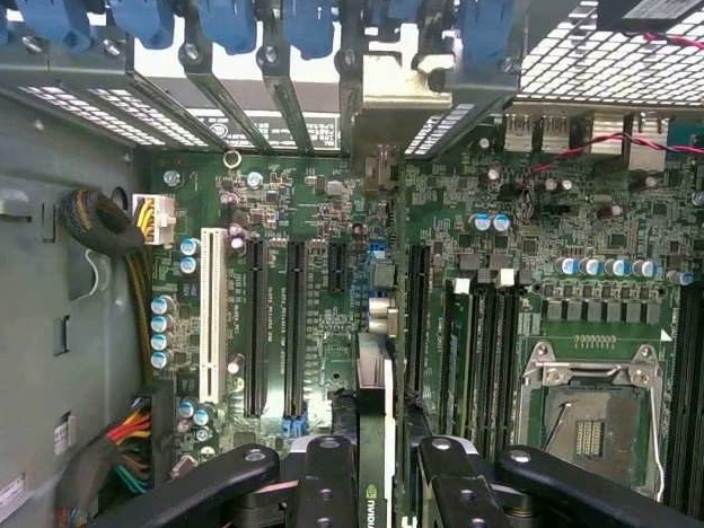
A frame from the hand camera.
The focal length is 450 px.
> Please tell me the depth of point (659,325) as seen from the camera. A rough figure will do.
232mm.
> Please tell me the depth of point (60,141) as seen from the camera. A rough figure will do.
161mm.
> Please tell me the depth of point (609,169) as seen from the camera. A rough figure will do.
213mm.
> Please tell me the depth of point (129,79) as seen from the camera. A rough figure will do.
118mm.
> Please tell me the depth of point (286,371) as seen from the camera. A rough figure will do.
227mm.
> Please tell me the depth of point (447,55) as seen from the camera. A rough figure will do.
115mm.
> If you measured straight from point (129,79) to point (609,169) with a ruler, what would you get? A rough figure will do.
207mm.
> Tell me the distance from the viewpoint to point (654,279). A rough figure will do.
231mm.
